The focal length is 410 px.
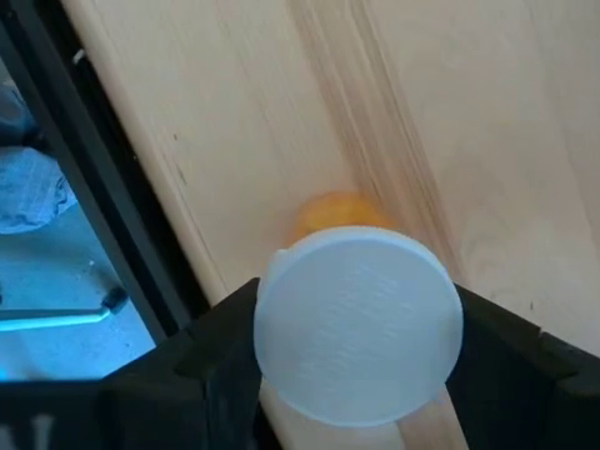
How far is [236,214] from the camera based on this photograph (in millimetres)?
147

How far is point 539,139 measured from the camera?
0.131 m

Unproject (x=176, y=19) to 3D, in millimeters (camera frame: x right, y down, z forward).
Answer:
(-41, -68, 134)

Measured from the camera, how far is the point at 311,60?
0.434ft

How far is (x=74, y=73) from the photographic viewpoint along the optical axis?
13.8 centimetres

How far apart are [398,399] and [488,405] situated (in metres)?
0.017

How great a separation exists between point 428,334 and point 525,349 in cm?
1.9

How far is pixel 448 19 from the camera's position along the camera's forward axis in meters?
0.125

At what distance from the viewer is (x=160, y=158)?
0.476 ft

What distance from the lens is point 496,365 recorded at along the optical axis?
0.073 m

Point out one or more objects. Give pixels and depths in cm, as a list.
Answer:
- tabletop (518,138): 13.1 cm
- orange bottle (358,318): 7.9 cm

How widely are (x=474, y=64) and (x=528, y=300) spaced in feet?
0.283

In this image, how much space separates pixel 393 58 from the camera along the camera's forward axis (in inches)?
5.10

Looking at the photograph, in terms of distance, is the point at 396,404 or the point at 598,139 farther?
the point at 598,139

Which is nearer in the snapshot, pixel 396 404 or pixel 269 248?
pixel 396 404

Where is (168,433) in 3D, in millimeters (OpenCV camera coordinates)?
(-15, 24, 46)

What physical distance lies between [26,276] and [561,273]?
3.697 feet

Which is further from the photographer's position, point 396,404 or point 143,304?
point 143,304
